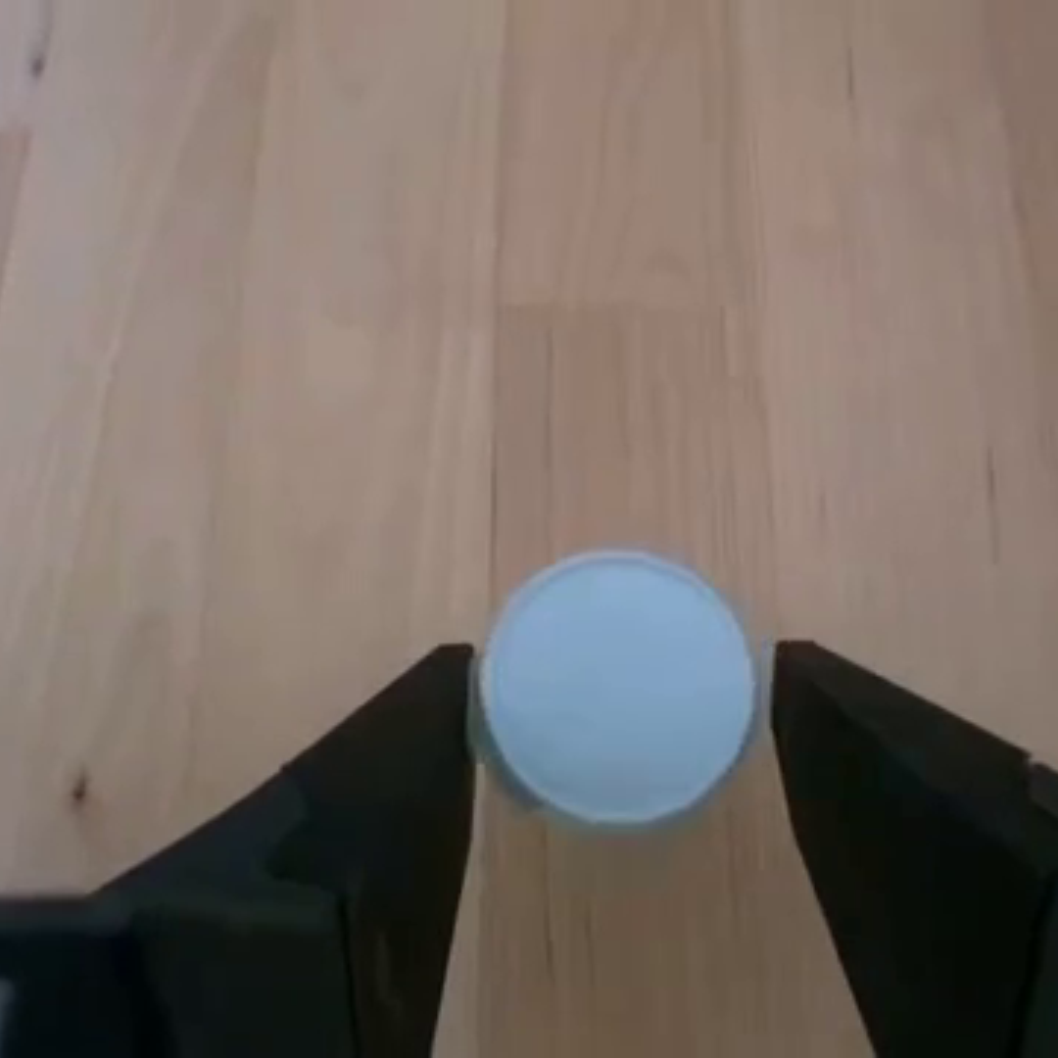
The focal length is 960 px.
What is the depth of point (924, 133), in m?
0.178
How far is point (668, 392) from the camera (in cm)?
16.6
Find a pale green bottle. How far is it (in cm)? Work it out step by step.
Location: (615, 686)
Edge pixels: (569, 818), (666, 559)
Apparent size = sqrt((666 - 569)**2 + (818 - 559)**2) = 277 px
Actual size ~ 2.6 cm
Distance = focal length * actual size / apparent size = 960 * 2.6 / 277 = 9.0 cm
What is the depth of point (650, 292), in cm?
17.2
